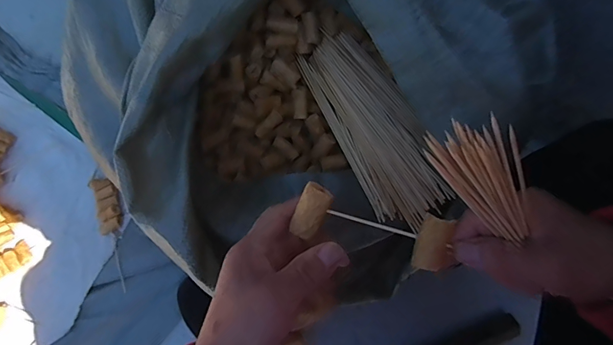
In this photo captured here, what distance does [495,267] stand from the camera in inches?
10.83

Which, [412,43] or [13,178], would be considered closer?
[412,43]

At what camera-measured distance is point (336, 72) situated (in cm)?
49.8

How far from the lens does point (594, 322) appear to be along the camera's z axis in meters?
0.304

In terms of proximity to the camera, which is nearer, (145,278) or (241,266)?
(241,266)

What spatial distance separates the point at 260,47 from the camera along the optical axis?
0.502m

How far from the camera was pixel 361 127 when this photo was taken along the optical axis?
1.618 feet

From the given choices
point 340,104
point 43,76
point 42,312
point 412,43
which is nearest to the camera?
point 412,43

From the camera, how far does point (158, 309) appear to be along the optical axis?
0.770 meters

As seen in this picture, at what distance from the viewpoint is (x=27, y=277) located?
0.760m

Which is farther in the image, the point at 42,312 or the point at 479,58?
the point at 42,312

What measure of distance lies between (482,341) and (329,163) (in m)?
0.426

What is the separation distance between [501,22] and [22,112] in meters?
0.894

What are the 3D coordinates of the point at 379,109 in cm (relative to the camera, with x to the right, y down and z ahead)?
(8.9, -7.9, 48.7)

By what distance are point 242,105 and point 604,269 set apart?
1.385ft

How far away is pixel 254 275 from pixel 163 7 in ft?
0.983

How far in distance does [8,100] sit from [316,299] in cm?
86.3

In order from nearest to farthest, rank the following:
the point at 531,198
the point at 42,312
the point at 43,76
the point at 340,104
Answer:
the point at 531,198 → the point at 340,104 → the point at 42,312 → the point at 43,76

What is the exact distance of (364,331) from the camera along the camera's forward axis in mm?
715

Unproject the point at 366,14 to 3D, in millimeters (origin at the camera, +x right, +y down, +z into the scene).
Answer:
(59, -156, 385)

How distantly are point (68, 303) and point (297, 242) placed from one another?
64.5 cm

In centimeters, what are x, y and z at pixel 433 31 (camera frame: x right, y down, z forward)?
(12.1, -13.4, 37.6)

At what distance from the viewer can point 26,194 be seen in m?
0.778
